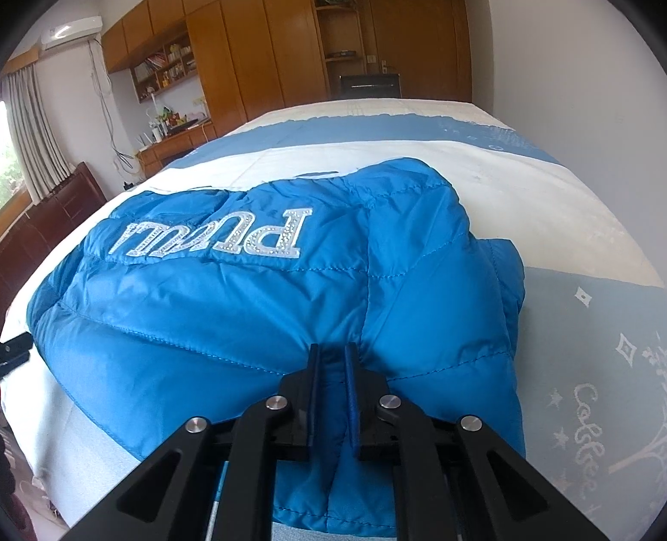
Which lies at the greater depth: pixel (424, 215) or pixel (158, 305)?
Pixel (424, 215).

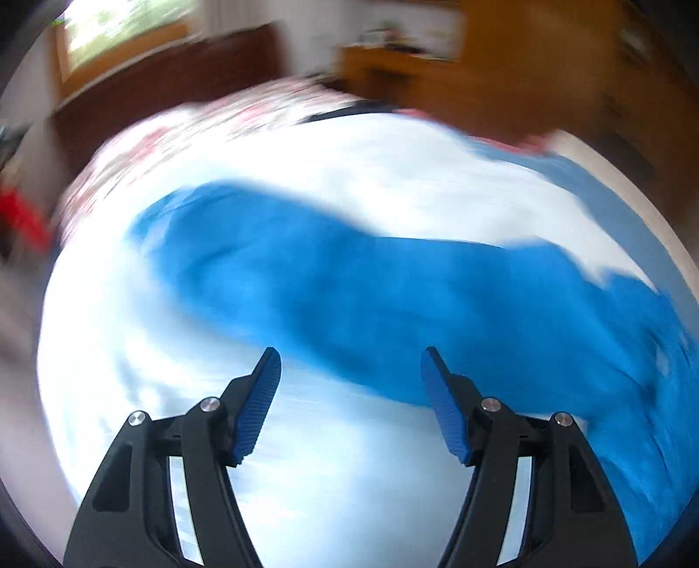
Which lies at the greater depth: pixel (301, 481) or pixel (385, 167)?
Pixel (385, 167).

